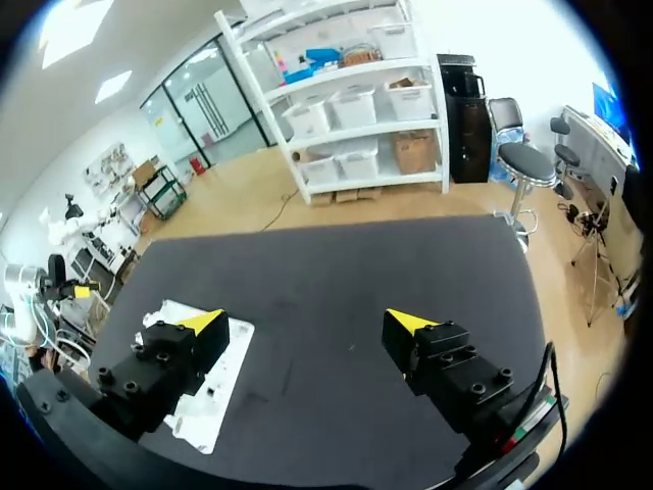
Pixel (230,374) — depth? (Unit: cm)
27.3
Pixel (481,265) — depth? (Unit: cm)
26.2
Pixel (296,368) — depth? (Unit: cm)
26.5
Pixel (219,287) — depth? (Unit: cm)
42.7
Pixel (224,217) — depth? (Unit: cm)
205.7
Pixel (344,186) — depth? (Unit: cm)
151.7
